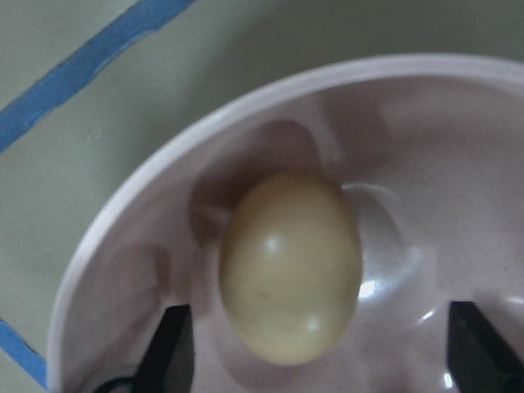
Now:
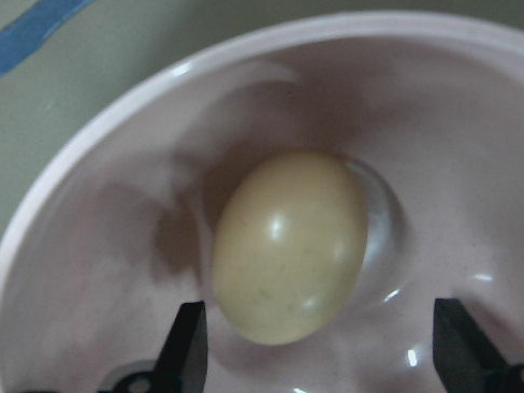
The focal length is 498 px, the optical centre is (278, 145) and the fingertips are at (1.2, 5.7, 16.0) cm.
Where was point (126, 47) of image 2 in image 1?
[169, 81]
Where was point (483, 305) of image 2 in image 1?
[513, 319]
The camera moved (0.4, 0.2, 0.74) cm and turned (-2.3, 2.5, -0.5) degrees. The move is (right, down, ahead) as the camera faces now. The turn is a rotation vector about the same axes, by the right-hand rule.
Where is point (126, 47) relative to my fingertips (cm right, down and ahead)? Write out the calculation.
Same point in image 1: (169, 81)
Lens distortion: small
With the camera's turn undone = (169, 81) rotated by (2.3, -2.5, 0.5) degrees = (146, 59)
Shift in x = 146 - 126 = 20 px
Pixels from centre = 146 - 278 = -132 px
Depth = (focal length · move right - pixels from centre · move ahead) / shift = (498 · 0.4 - (-132) · 0.74) / 20 = (199.2 - (-97.68)) / 20 = 296.88 / 20 = 14.8 cm
Right of the camera = (x - centre x) · depth / focal length = (126 - 278) · 14.8 / 498 = -4.5 cm
Down from the camera = (y - centre y) · depth / focal length = (47 - 145) · 14.8 / 498 = -2.9 cm
From the fingertips = (right, down, depth) - fingertips = (-4.5, -2.9, 14.8) - (1.2, 5.7, 16.0) = (-5.7, -8.6, -1.2) cm
Between the fingers? no
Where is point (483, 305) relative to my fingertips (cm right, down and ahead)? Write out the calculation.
Same point in image 1: (513, 319)
Lens distortion: small
With the camera's turn undone = (513, 319) rotated by (2.3, -2.5, 0.5) degrees = (483, 296)
Shift in y = 296 - 305 = -9 px, too small to triangulate
Depth ≈ 16.1 cm
Right of the camera = (x - centre x) · depth / focal length = (483 - 278) · 16.1 / 498 = 6.6 cm
Down from the camera = (y - centre y) · depth / focal length = (305 - 145) · 16.1 / 498 = 5.2 cm
From the fingertips = (right, down, depth) - fingertips = (6.6, 5.2, 16.1) - (1.2, 5.7, 16.0) = (5.4, -0.5, 0.1) cm
Between the fingers? no
